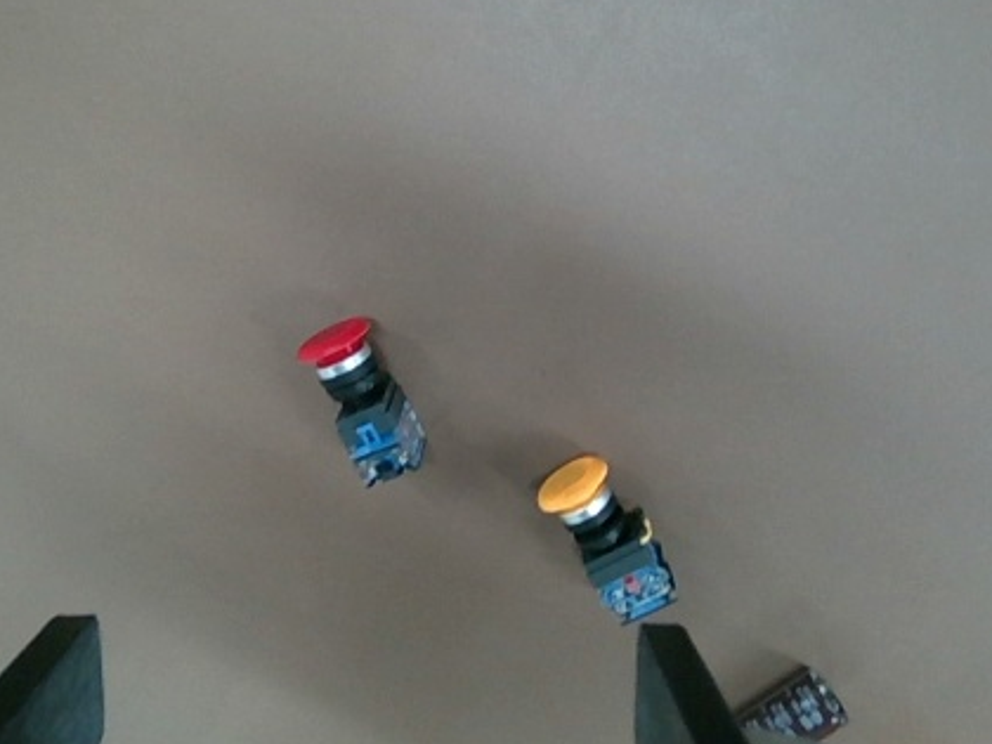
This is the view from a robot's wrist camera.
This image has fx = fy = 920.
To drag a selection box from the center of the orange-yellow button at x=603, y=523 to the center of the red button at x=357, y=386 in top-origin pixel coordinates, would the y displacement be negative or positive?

negative

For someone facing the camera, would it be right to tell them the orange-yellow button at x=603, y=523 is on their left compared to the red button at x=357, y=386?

yes

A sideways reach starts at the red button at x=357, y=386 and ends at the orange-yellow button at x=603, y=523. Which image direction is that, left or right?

right

